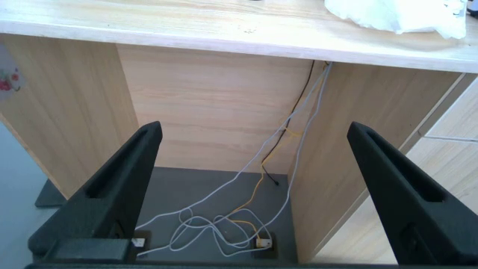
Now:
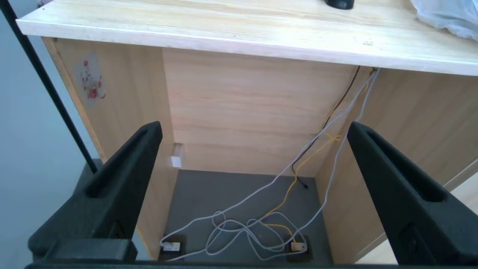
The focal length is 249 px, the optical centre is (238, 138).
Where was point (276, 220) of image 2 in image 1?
[244, 216]
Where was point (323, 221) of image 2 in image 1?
[292, 218]
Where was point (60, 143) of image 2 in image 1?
hidden
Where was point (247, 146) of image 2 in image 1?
[215, 143]
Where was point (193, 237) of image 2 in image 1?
[158, 233]
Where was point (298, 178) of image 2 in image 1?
[268, 174]
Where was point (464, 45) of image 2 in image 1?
[346, 33]
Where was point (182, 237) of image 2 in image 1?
[147, 233]
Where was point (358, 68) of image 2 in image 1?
[313, 62]
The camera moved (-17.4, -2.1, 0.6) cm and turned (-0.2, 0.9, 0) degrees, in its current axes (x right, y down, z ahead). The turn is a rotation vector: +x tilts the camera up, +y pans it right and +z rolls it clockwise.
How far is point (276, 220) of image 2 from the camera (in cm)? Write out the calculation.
Match in image 1: (244, 216)
Lens distortion: small
With the camera's turn undone = (244, 216) rotated by (0.2, -0.9, 0) degrees = (240, 215)
Parallax in x = 240 − 276 = -36 px
Pixels from centre = 240 − 238 = 2 px
Depth = (focal length × move right − pixels from centre × move ahead) / parallax = (249 × (-17.4) − 2 × 0.6) / (-36) = (-4332.6 − 1.2) / (-36) = -4333.8 / (-36) = 120.4 cm
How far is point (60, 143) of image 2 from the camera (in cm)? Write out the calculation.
Match in image 1: hidden, so can't triangulate
Depth by eye ≈ 114.7 cm
